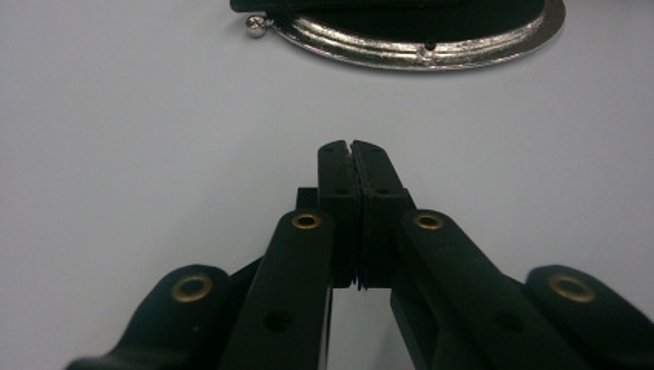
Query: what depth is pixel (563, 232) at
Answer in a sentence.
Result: The distance between the lens and pixel (563, 232) is 12.6 centimetres.
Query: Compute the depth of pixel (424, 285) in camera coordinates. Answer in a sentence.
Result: The camera is separated from pixel (424, 285) by 6.3 centimetres.
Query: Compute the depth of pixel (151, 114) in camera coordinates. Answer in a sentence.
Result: Seen from the camera, pixel (151, 114) lies at a depth of 16.2 centimetres.
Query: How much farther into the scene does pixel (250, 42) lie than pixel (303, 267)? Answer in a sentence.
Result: Pixel (250, 42) sits deeper in the scene than pixel (303, 267), by 12.8 centimetres.
